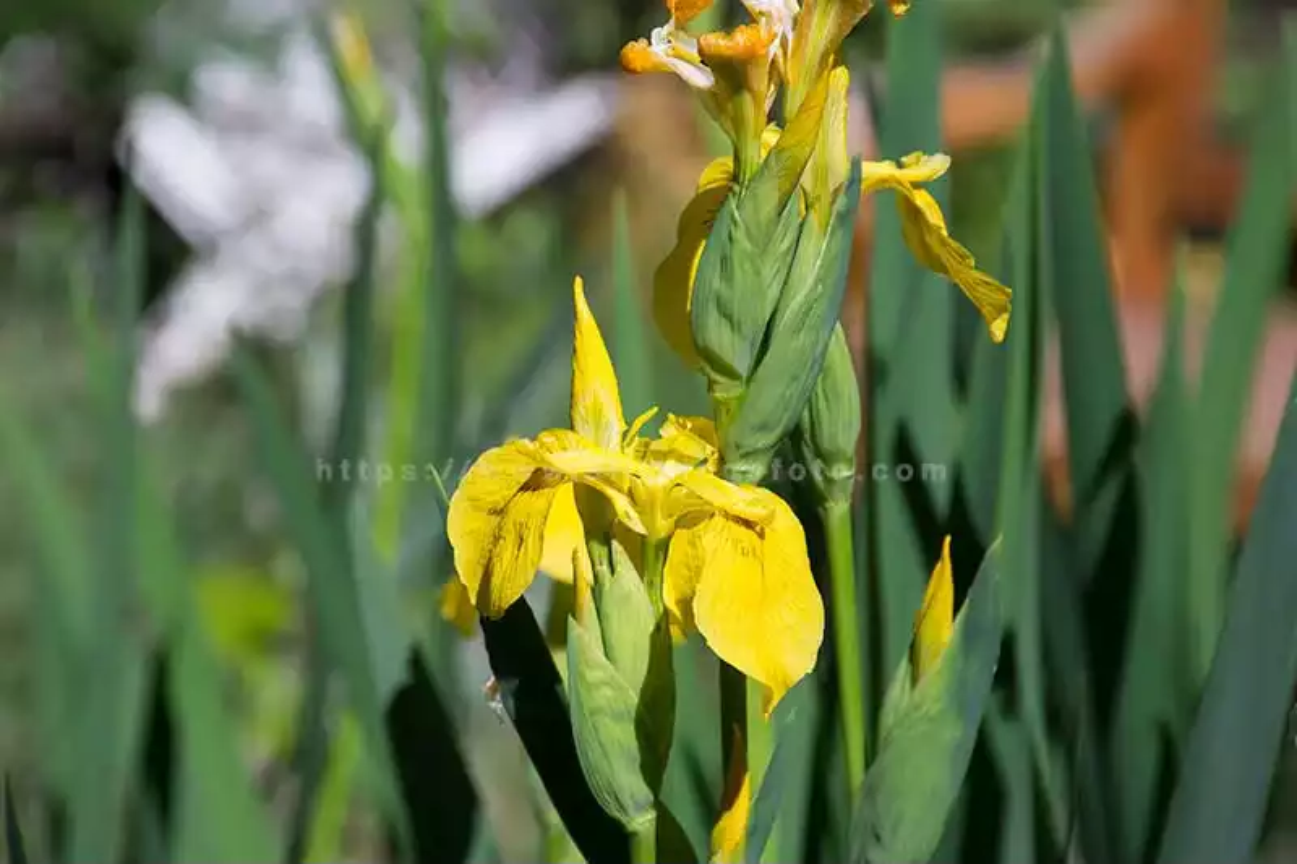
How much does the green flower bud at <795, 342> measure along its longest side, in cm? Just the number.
7.9
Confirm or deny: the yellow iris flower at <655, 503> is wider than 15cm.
no
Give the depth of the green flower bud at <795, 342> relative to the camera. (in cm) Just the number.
48.1
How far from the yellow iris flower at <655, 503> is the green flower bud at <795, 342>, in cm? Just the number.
5.0
